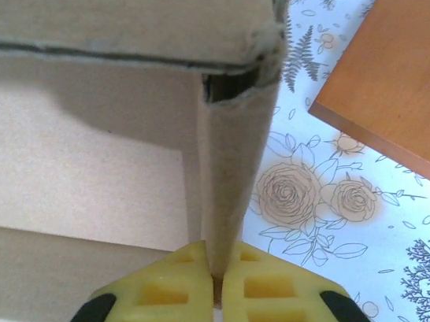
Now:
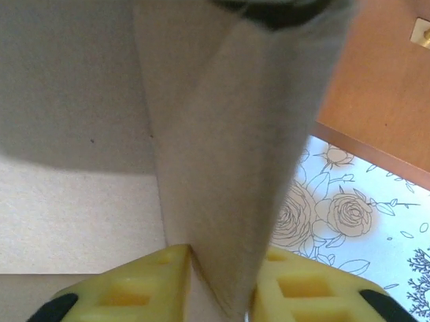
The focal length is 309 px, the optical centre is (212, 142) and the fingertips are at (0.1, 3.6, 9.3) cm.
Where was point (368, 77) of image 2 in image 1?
[386, 69]
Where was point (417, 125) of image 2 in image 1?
out of view
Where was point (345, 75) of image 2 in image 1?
[363, 65]
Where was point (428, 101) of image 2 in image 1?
out of view
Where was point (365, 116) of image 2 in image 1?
[378, 107]
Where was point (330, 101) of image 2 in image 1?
[345, 91]
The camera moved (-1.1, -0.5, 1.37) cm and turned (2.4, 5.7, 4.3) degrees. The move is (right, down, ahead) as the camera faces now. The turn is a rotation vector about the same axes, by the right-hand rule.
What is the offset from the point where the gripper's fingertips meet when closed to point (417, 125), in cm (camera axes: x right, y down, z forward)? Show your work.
Match in image 1: out of view, so can't triangulate
Depth by eye ≈ 19.0 cm
Right of the camera ≈ 12.8 cm
Down from the camera ≈ -1.0 cm
From the fingertips = (right, down, depth) − fingertips = (12.8, -1.0, 19.0) − (0.1, 3.6, 9.3) = (12.7, -4.6, 9.7) cm
Between the fingers? no
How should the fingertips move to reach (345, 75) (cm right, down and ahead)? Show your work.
Match in image 1: (363, 65)
Lens distortion: small
Without the rotation = (363, 65) rotated by (-2.4, -5.7, -4.3) degrees = (320, 72)
Disparity in x = 320 − 345 = -25 px
Pixels from centre = 320 − 212 = 108 px
Depth = (focal length × move right − pixels from centre × move ahead) ÷ disparity = (309 × (-1.1) − 108 × 1.37) ÷ (-25) = (-339.9 − 147.96) ÷ (-25) = -487.86 ÷ (-25) = 19.5 cm
Right of the camera = (x − centre x) × depth ÷ focal length = (345 − 212) × 19.5 ÷ 309 = 8.4 cm
Down from the camera = (y − centre y) × depth ÷ focal length = (75 − 142) × 19.5 ÷ 309 = -4.2 cm
From the fingertips = (right, down, depth) − fingertips = (8.4, -4.2, 19.5) − (0.1, 3.6, 9.3) = (8.3, -7.8, 10.2) cm
Between the fingers? no
